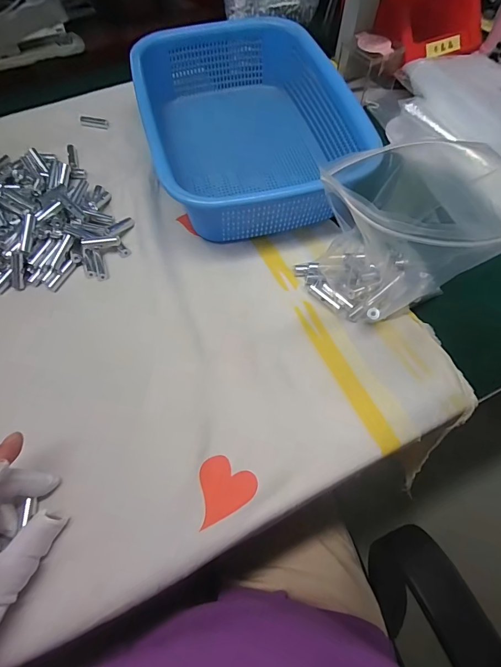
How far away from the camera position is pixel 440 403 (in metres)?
0.29

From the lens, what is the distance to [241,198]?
0.30 metres

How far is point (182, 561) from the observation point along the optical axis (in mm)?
249

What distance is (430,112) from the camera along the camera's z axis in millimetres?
418

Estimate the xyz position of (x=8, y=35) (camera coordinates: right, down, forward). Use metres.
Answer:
(-0.300, -0.370, 0.448)

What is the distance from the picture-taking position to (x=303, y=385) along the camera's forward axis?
0.991 ft

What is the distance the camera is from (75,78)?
54.2 cm

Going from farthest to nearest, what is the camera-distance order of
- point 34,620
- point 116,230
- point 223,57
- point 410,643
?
point 410,643, point 223,57, point 116,230, point 34,620

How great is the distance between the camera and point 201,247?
1.188ft

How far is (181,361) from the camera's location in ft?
0.99

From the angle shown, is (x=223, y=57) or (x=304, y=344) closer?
(x=304, y=344)

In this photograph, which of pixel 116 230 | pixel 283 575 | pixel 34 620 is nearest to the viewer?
pixel 34 620

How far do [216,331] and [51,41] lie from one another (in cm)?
47.1

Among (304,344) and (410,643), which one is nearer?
(304,344)

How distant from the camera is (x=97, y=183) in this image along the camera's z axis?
40.5 cm

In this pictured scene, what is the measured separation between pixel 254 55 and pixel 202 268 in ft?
1.03

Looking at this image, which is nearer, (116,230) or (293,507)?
(293,507)

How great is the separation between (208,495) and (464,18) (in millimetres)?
650

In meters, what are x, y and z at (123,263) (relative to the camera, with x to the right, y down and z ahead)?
(-0.126, -0.069, 0.358)

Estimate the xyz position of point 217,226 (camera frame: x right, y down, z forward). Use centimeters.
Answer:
(-3.2, -10.1, 34.1)

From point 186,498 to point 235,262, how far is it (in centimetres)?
21.4

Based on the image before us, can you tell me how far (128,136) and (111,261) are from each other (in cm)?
19.1

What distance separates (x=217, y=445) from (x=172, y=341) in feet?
0.31
